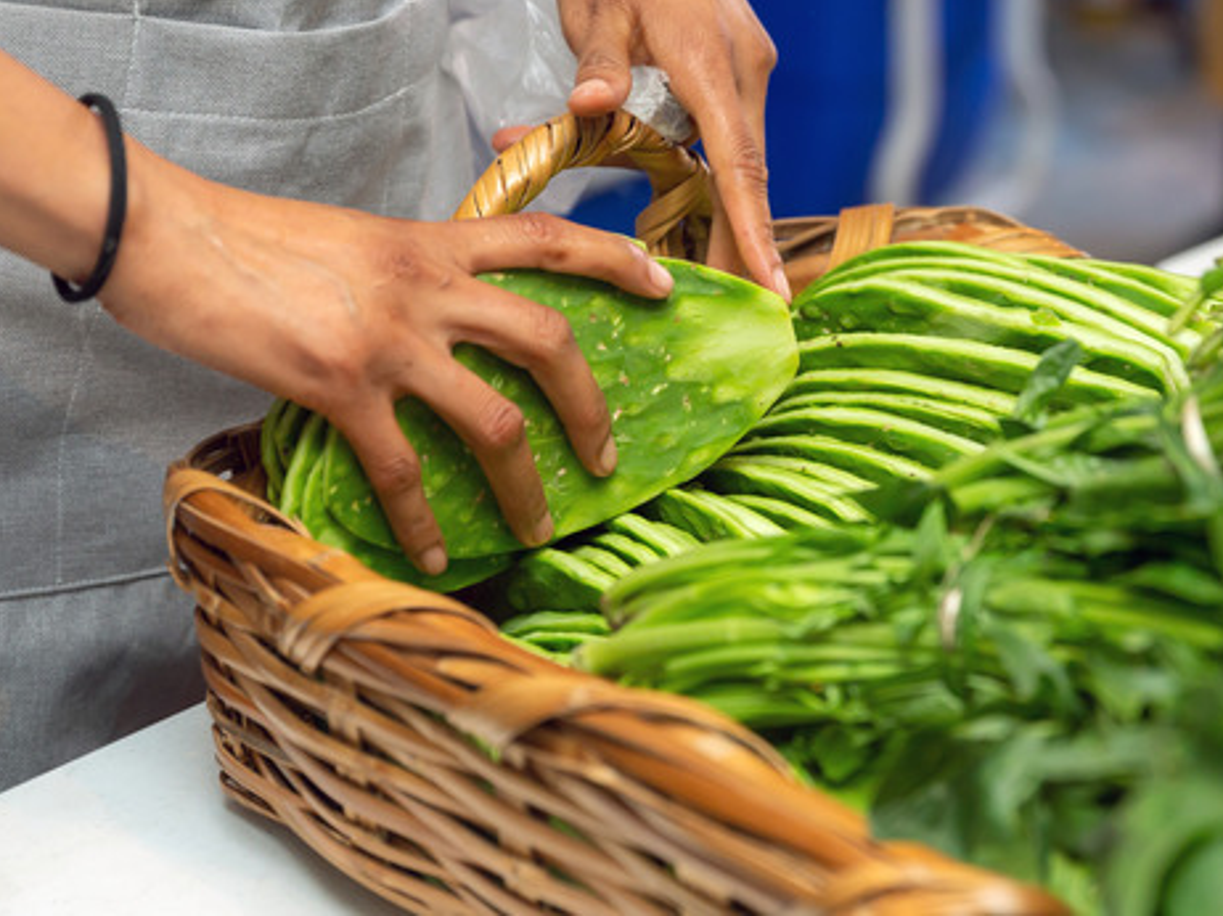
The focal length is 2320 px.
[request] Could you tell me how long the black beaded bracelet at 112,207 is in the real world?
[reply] 6.3 centimeters.
